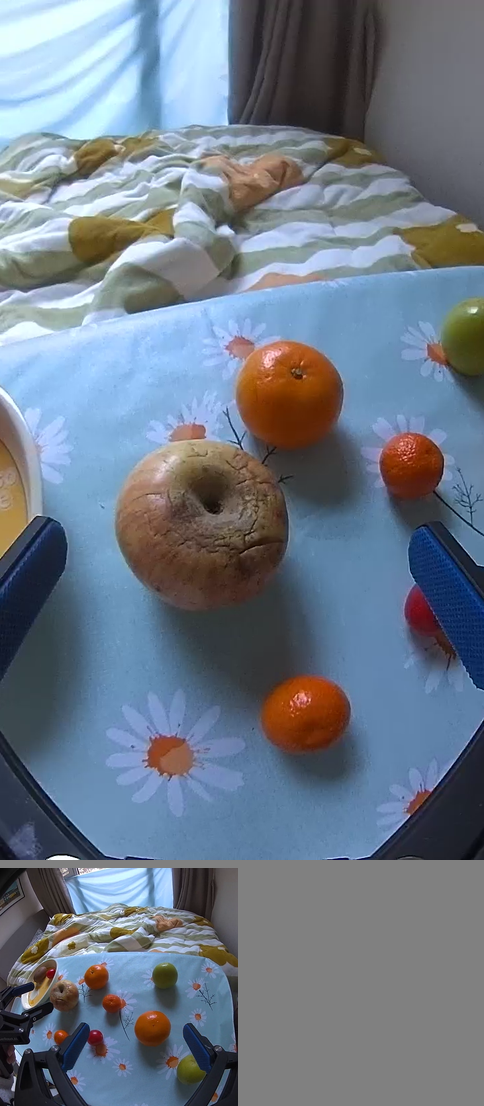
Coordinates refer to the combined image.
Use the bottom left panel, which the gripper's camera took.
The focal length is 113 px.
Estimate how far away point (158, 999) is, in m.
0.231
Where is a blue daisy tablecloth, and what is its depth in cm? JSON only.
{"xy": [140, 963], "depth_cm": 28.7}
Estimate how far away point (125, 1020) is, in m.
0.216
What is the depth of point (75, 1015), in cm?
23.2
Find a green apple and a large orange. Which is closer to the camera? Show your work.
Green apple: at (165, 975), depth ≈ 20.9 cm
Large orange: at (152, 1028), depth ≈ 15.6 cm
Compare the depths: 15.6 < 20.9
Closer to the camera: large orange
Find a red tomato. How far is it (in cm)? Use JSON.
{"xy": [95, 1037], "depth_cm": 18.0}
